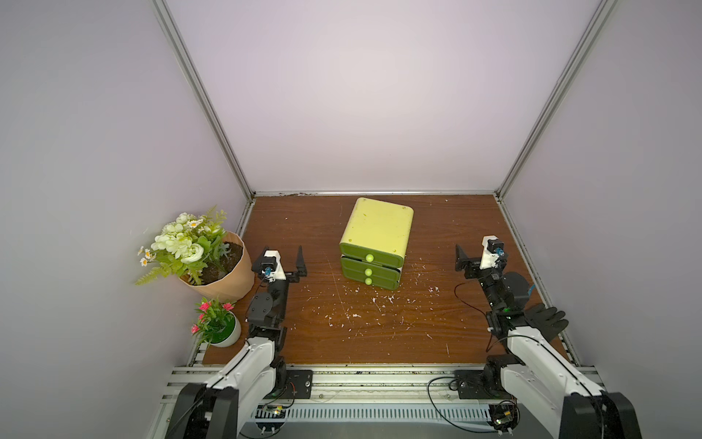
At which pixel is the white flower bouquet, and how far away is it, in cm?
(194, 245), 69.0 cm
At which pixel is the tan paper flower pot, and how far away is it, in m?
(228, 278), 0.777 m
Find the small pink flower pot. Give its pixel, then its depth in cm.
(218, 324), 78.4 cm
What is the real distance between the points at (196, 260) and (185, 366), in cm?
42.0
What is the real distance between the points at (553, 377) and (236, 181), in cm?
121.5
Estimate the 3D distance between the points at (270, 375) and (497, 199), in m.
1.14
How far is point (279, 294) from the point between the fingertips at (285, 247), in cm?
14.3
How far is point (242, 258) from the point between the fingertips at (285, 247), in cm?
15.2
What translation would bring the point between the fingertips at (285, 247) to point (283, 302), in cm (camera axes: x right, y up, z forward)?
1.9, -13.7, -8.3
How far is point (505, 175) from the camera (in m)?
1.19
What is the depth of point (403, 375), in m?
0.78
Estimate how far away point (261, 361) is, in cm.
57.5
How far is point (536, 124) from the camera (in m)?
0.98
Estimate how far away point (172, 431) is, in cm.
40.7
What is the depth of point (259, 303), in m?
0.61
